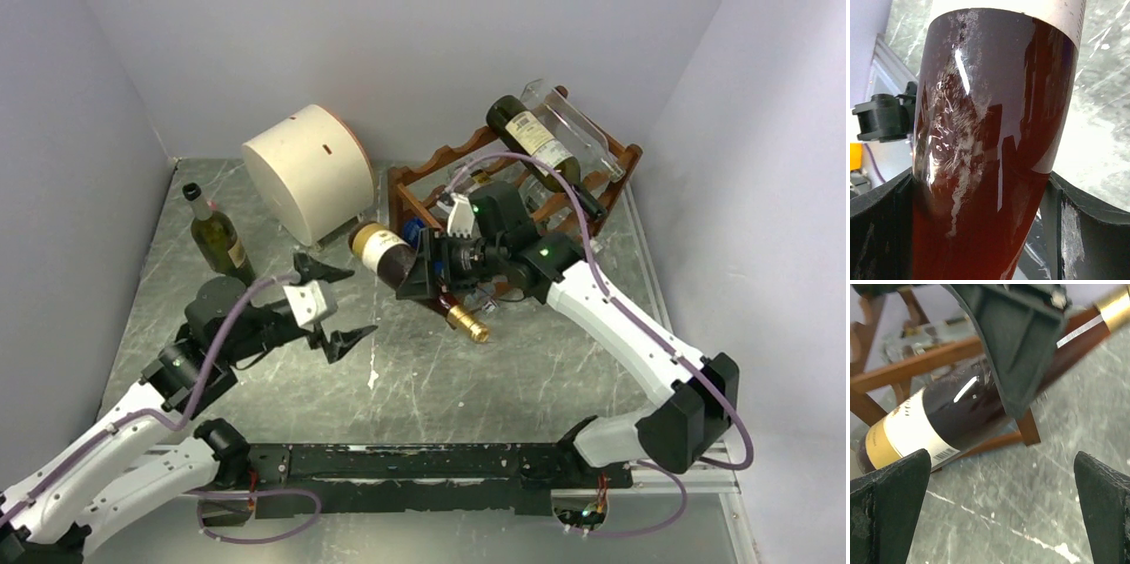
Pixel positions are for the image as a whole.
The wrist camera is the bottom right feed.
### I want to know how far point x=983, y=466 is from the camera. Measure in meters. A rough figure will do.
Close to 0.48 m.

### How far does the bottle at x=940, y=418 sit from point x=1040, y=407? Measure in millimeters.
Around 333 mm.

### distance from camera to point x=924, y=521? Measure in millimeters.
It's about 457 mm away.

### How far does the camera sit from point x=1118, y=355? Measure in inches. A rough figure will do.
Maybe 21 in.

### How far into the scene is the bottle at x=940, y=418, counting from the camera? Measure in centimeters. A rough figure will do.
The bottle at x=940, y=418 sits about 23 cm away.

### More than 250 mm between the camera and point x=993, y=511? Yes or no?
yes

